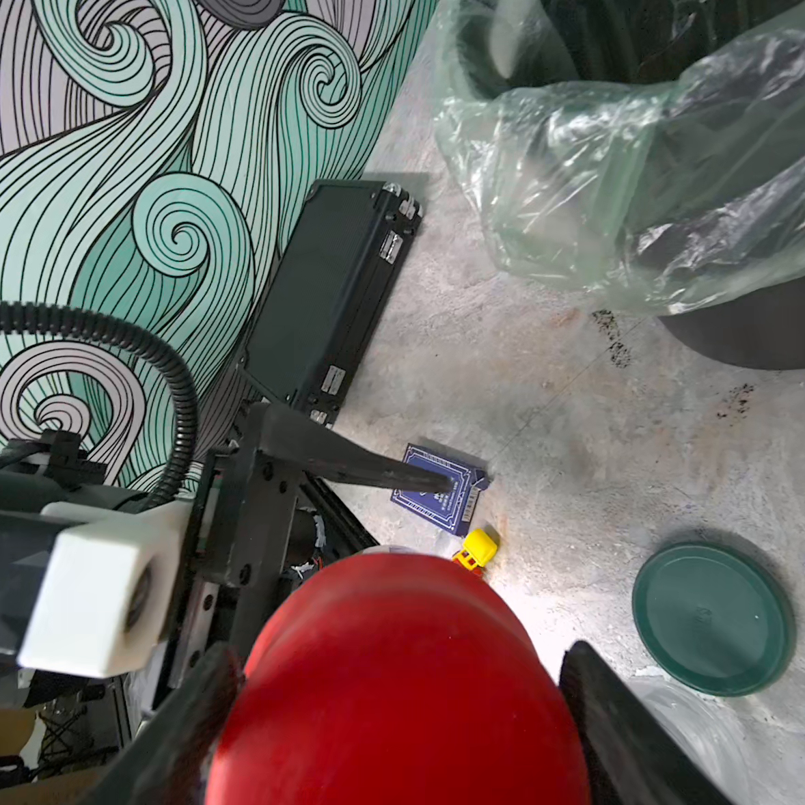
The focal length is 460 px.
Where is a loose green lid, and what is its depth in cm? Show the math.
Pixel: (711, 617)
Endpoints: (670, 674), (756, 562)
Apparent span = √((756 - 670)² + (674 - 562)²) = 141 px
Actual span ≈ 8.2 cm
Depth = focal length × actual span / apparent span = 460 × 8.2 / 141 = 26.8 cm
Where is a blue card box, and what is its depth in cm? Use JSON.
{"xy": [456, 508], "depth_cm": 41.6}
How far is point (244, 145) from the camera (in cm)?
63.3
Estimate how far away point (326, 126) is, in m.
0.68
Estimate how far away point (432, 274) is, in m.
0.54
